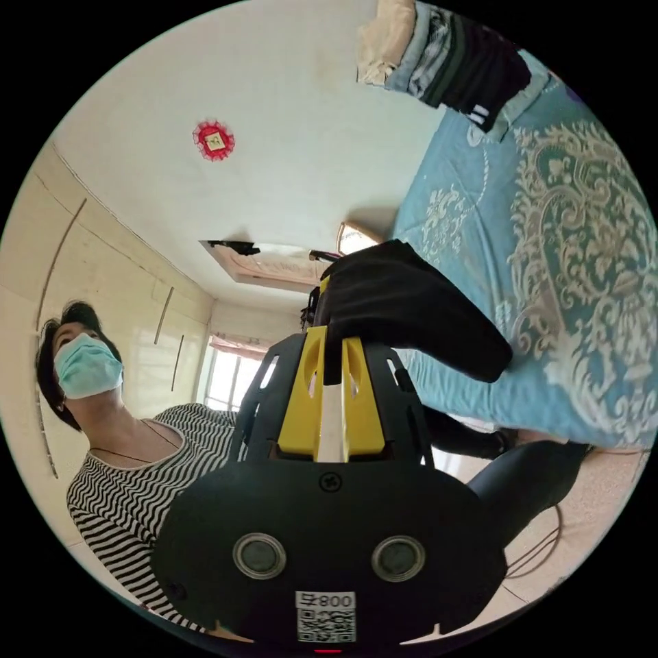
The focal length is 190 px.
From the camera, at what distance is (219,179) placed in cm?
101.1

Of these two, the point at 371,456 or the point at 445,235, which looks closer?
the point at 371,456

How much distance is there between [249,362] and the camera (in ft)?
14.471

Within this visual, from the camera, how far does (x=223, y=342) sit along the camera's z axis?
13.699ft

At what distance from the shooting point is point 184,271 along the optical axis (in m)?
2.927

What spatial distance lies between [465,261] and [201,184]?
1.838 meters

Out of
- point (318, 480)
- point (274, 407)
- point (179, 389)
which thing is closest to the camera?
point (318, 480)

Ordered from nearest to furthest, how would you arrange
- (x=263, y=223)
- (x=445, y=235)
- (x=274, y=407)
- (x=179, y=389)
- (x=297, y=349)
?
1. (x=274, y=407)
2. (x=297, y=349)
3. (x=445, y=235)
4. (x=263, y=223)
5. (x=179, y=389)

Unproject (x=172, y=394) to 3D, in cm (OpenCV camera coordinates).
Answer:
(-350.5, 128.5, 324.1)

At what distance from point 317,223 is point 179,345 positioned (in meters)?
3.887

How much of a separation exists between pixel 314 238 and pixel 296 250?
40.8cm

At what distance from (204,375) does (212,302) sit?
186.4 cm

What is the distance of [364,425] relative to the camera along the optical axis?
0.066m

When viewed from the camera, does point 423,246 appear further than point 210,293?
No

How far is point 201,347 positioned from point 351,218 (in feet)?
15.047

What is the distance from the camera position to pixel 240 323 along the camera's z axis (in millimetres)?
4294

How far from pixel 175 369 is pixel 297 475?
4.791 meters

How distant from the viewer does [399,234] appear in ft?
3.667

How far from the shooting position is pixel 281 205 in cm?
131.2

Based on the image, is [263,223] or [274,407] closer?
[274,407]

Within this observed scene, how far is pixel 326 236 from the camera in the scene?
1635 millimetres

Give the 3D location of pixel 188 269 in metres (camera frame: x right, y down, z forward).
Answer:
(-2.674, -1.216, 2.863)

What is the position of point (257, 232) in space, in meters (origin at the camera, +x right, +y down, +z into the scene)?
(-0.768, -1.054, 1.721)
